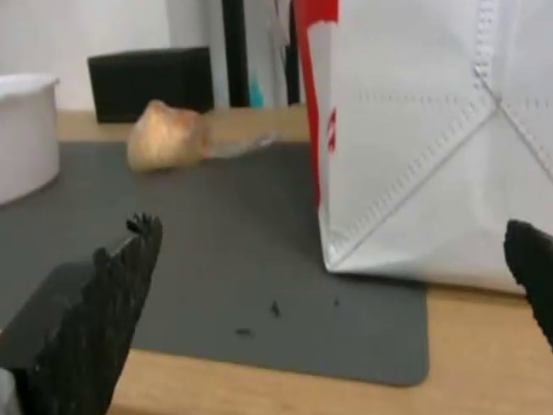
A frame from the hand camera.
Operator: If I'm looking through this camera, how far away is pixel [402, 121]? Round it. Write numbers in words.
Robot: Twenty-six centimetres
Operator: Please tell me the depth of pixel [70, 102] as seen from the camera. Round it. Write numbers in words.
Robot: One hundred centimetres
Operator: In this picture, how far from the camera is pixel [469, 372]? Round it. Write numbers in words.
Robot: Twenty-two centimetres
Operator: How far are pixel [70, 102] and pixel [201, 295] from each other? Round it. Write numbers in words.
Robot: Eighty-five centimetres
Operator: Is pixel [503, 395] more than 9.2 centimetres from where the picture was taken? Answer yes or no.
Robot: Yes
